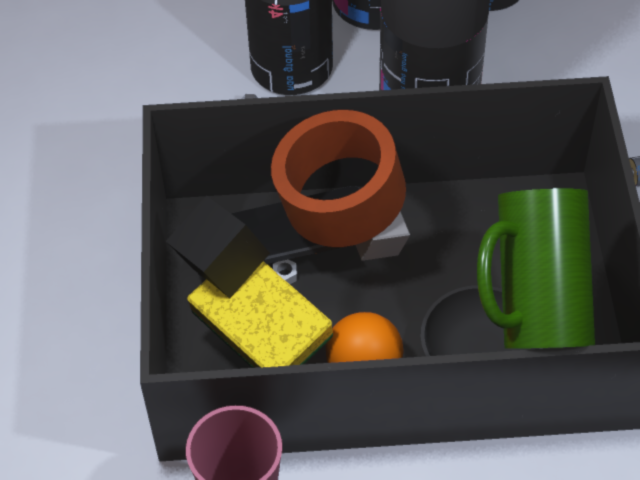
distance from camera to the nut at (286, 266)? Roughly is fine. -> About 121 centimeters.
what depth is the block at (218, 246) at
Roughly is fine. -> About 107 centimeters.
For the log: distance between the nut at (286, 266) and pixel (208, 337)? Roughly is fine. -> About 9 centimeters.
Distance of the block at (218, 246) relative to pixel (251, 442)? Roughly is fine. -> About 15 centimeters.
